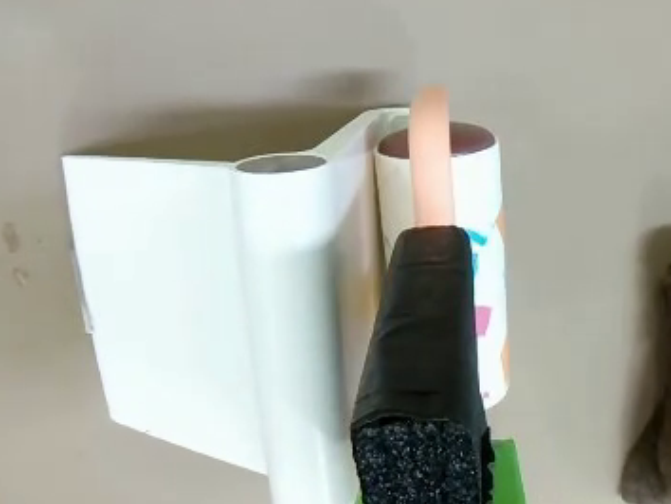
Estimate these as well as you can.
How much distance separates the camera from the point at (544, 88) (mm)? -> 290 mm
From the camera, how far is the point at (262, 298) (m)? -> 0.171 m
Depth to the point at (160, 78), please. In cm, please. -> 23.2 cm
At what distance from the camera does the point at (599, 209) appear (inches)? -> 12.6 in
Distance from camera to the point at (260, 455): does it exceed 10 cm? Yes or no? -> yes
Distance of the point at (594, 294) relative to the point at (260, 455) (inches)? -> 8.0 in
